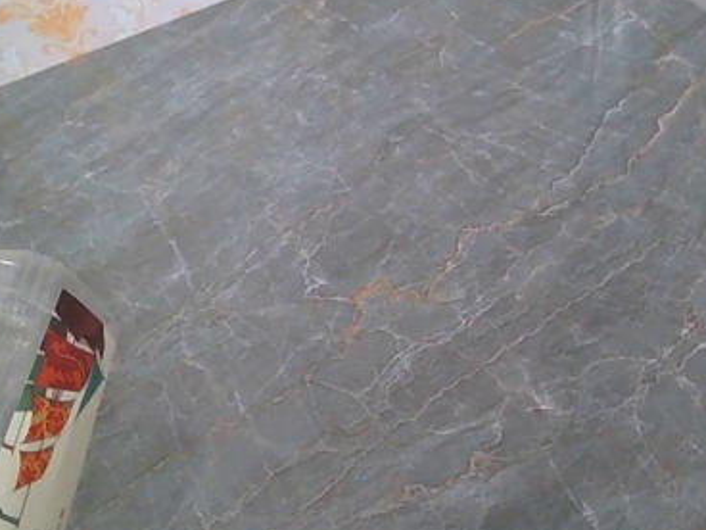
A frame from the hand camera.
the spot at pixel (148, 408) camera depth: 27.5 centimetres
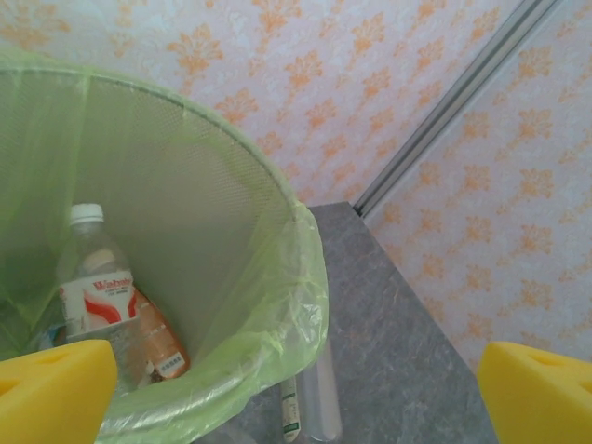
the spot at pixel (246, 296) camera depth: 29.6 centimetres
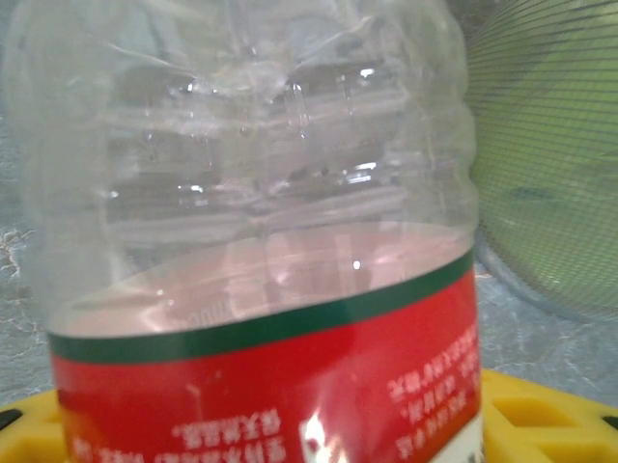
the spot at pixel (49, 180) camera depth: 18.3 centimetres
